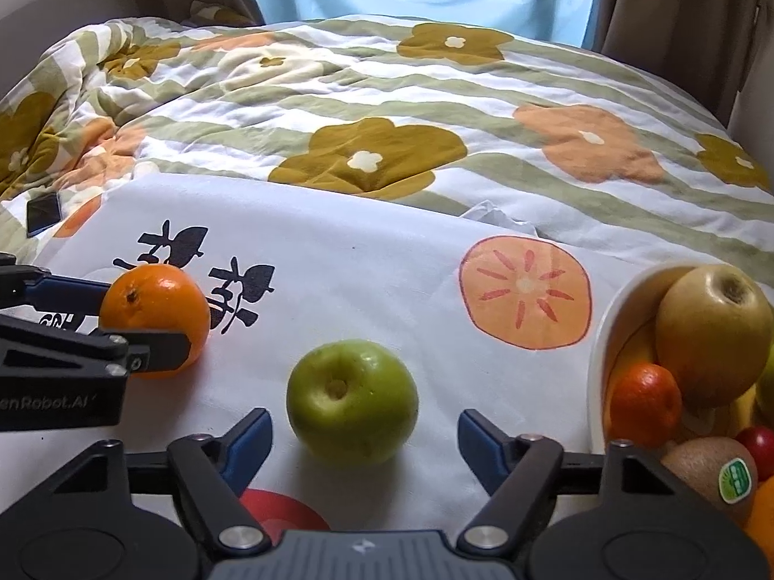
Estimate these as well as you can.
A grasp on the green apple located at (353, 402) requires a jaw opening of about 5.1 centimeters.
Comparing the phone located at (43, 214) and the small tangerine located at (645, 404), the more distant object is the phone.
Comparing the green apple located at (353, 402) with the orange located at (155, 318), the object at greater depth is the orange.
